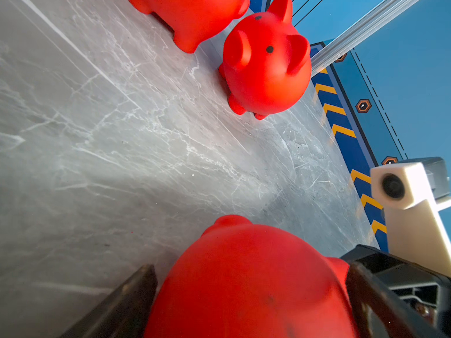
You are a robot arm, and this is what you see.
**The gripped red piggy bank near x=265, y=67 — left of the gripper or not?
A. Yes
B. No**
B. No

**How far is the gripped red piggy bank near x=265, y=67 from me, looking through this camera?
A. 34.8 centimetres
B. 19.8 centimetres**
B. 19.8 centimetres

